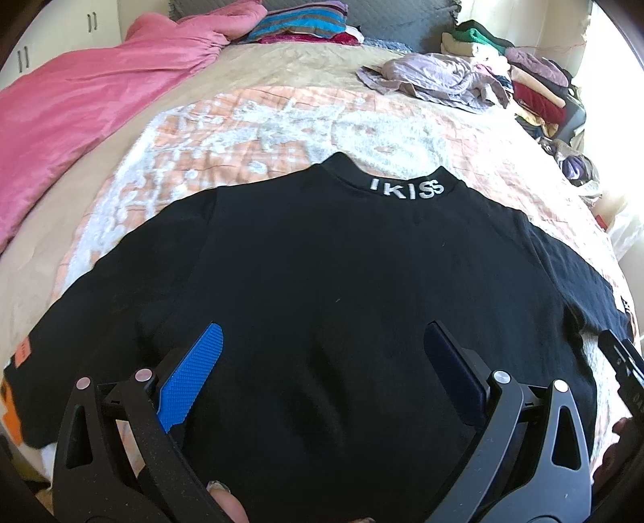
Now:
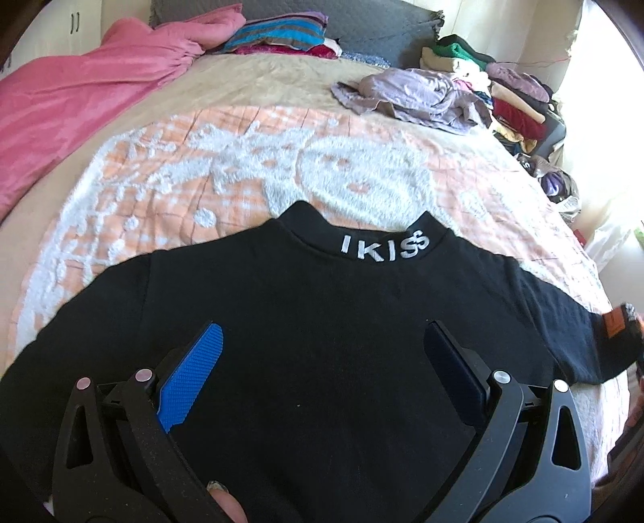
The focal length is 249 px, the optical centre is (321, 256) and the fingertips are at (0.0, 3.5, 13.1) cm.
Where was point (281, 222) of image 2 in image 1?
[322, 165]
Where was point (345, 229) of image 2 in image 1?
[373, 176]
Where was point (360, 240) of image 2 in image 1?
[386, 182]
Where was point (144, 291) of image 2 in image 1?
[210, 213]
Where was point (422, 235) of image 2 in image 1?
[438, 184]
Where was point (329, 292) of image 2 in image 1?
[362, 215]
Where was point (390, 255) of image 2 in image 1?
[411, 194]
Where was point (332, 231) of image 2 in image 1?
[364, 175]
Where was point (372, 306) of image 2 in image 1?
[396, 227]
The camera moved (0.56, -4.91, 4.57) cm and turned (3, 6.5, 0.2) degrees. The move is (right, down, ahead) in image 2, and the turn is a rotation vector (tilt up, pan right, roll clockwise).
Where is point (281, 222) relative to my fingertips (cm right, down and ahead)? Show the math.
In image 1: (322, 165)
Lens distortion: too large to triangulate
Depth by eye ≈ 18.8 cm
Right of the camera = (x − centre x) × depth ÷ focal length = (281 − 321) × 18.8 ÷ 249 = -3.0 cm
Down from the camera = (y − centre y) × depth ÷ focal length = (222 − 256) × 18.8 ÷ 249 = -2.6 cm
From the fingertips = (right, down, depth) − fingertips = (-3.0, -2.6, 18.8) − (0.0, 3.5, 13.1) = (-3.0, -6.1, 5.7) cm
Between the fingers? no
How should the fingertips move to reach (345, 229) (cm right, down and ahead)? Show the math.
In image 1: (373, 176)
Lens distortion: too large to triangulate
Depth by eye ≈ 20.9 cm
Right of the camera = (x − centre x) × depth ÷ focal length = (345 − 321) × 20.9 ÷ 249 = 2.0 cm
Down from the camera = (y − centre y) × depth ÷ focal length = (229 − 256) × 20.9 ÷ 249 = -2.3 cm
From the fingertips = (right, down, depth) − fingertips = (2.0, -2.3, 20.9) − (0.0, 3.5, 13.1) = (2.0, -5.8, 7.8) cm
Between the fingers? no
